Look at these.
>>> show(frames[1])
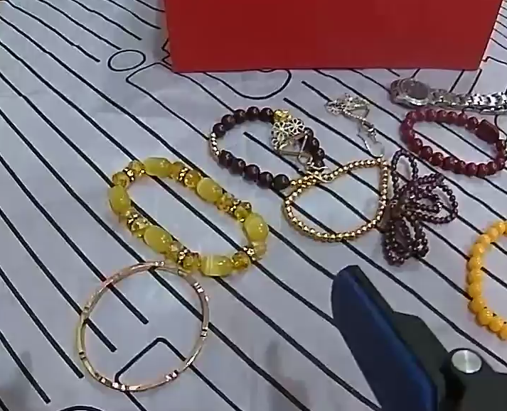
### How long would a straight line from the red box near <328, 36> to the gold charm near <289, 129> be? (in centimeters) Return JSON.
{"result_cm": 6.8}

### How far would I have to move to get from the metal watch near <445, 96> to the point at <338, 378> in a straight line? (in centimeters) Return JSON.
{"result_cm": 19.1}

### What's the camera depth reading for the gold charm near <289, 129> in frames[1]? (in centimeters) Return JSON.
{"result_cm": 24.0}

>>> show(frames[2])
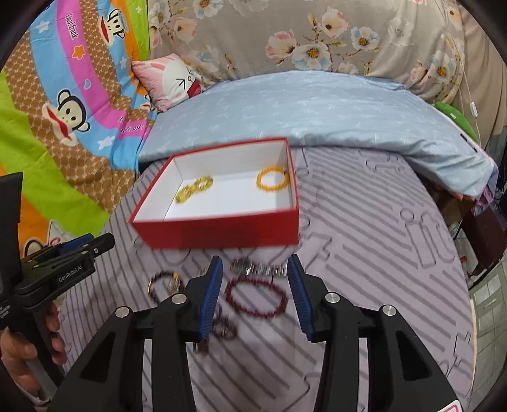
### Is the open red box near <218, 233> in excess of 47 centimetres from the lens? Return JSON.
{"result": false}

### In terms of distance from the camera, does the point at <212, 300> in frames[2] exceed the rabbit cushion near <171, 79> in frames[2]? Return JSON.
{"result": false}

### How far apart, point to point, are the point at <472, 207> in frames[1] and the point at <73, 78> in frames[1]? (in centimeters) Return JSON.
{"result_cm": 26.0}

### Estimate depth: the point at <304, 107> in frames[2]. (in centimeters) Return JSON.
{"result_cm": 52.3}

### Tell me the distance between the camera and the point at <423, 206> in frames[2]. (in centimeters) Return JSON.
{"result_cm": 24.2}

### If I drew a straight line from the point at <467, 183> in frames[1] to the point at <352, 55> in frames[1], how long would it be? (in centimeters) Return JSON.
{"result_cm": 11.0}

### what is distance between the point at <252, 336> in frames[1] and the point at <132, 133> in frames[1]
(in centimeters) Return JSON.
{"result_cm": 13.2}

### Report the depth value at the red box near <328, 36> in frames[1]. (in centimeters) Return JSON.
{"result_cm": 25.4}

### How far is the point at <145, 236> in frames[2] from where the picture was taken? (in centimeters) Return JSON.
{"result_cm": 25.5}

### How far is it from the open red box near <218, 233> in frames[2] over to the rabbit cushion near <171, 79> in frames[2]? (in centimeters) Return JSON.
{"result_cm": 96.1}

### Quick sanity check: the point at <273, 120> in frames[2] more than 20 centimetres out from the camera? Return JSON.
{"result": true}

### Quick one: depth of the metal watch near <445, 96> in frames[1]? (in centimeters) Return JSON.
{"result_cm": 26.5}

